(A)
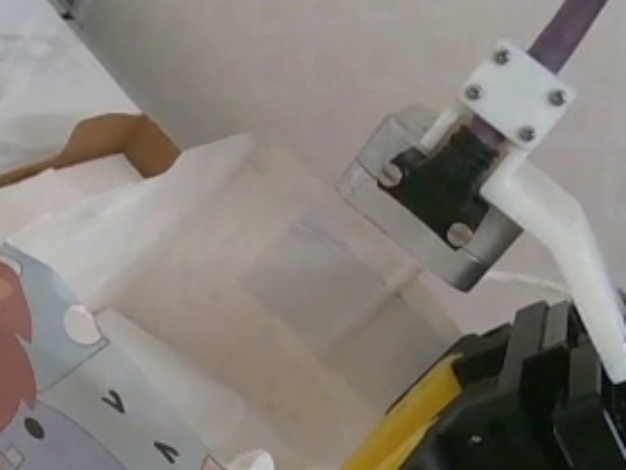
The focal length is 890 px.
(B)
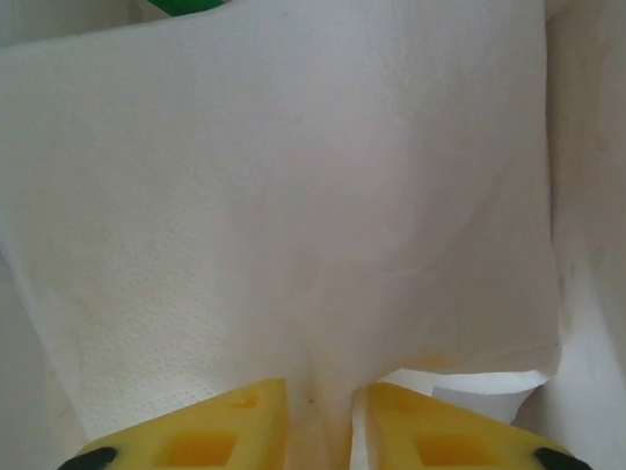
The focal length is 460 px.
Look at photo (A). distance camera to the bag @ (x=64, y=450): 0.20 meters
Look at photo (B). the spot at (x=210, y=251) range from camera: 0.09 meters
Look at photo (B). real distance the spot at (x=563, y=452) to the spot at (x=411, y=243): 0.04 meters
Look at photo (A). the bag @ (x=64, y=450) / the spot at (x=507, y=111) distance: 0.12 meters
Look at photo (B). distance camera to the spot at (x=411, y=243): 0.09 meters
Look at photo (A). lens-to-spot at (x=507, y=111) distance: 0.19 meters
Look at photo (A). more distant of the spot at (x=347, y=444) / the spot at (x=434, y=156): The spot at (x=347, y=444)
